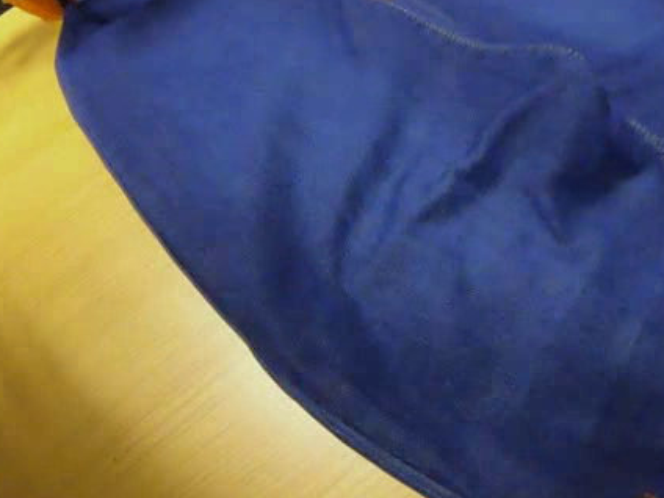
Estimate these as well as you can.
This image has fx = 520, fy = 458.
- I'd like the distance from the camera to the spot at column 595, row 43. Use cm. Digits only.
= 24.2
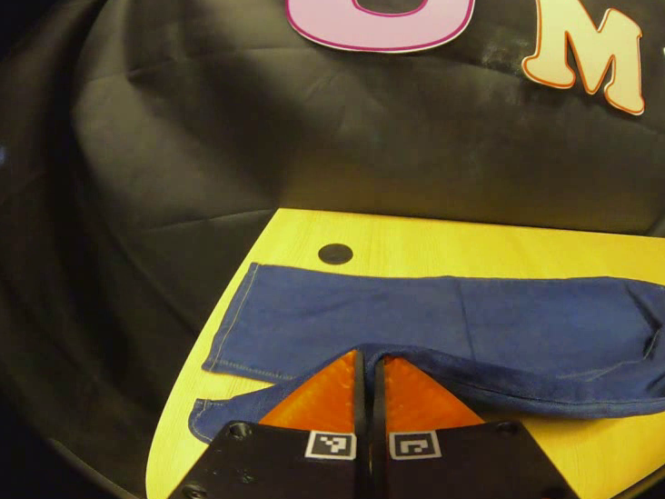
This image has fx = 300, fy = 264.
- I'd like the distance from the camera to the yellow table located at column 484, row 252. Use cm. Digits only.
= 42.1
